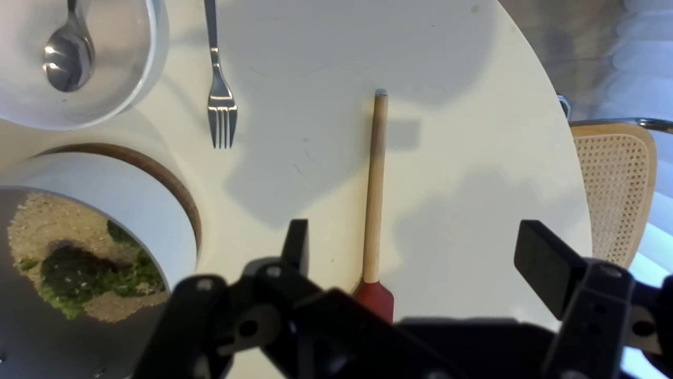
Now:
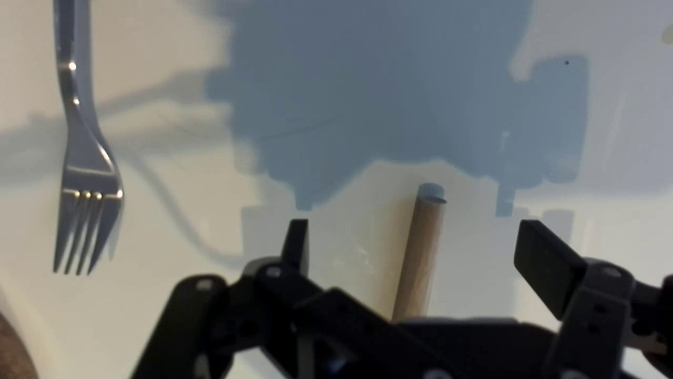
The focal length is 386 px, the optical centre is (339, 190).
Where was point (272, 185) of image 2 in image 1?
[307, 96]
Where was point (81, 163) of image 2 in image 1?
[217, 94]
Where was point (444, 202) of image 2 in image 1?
[386, 95]
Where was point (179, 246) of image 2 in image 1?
[265, 131]
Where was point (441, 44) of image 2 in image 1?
[378, 23]
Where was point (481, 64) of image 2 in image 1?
[396, 30]
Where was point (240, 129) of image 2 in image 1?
[291, 70]
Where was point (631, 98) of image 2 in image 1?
[462, 39]
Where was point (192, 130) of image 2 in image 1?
[268, 73]
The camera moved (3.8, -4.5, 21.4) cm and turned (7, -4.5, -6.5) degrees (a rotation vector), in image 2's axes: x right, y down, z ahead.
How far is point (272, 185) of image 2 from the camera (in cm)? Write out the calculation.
Match in image 1: (307, 96)
Lens distortion: small
Without the rotation = (307, 96) rotated by (-7, 4.5, 6.5) degrees = (346, 144)
Disparity in x = 346 - 272 = 74 px
Pixels from centre = 346 - 339 = 7 px
Depth = (focal length * move right - pixels from centre * move ahead) / disparity = (386 * 3.8 - 7 * 21.4) / 74 = (1466.8 - 149.8) / 74 = 1317 / 74 = 17.8 cm
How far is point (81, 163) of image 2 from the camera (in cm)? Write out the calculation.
Match in image 1: (217, 94)
Lens distortion: small
Without the rotation = (217, 94) rotated by (-7, 4.5, 6.5) degrees = (260, 133)
Disparity in x = 260 - 81 = 179 px
Pixels from centre = 260 - 339 = -79 px
Depth = (focal length * move right - pixels from centre * move ahead) / disparity = (386 * 3.8 - (-79) * 21.4) / 179 = (1466.8 - (-1690.6)) / 179 = 3157.4 / 179 = 17.6 cm
